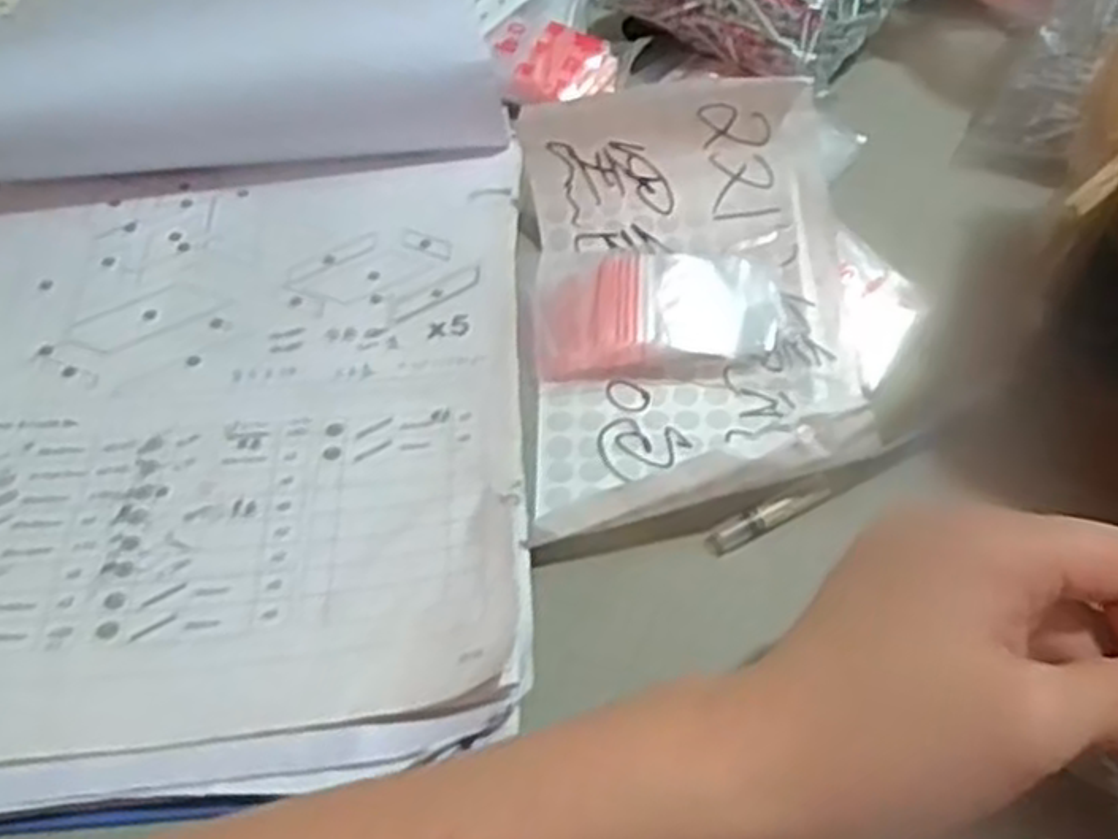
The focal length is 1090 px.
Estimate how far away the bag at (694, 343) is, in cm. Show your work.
Opposite edges: (718, 78), (718, 504)
Real size ≈ 16.4 cm
Apparent size = 504 − 78 = 426 px
Distance = focal length × real size ÷ apparent size = 1090 × 16.4 ÷ 426 = 42.0 cm
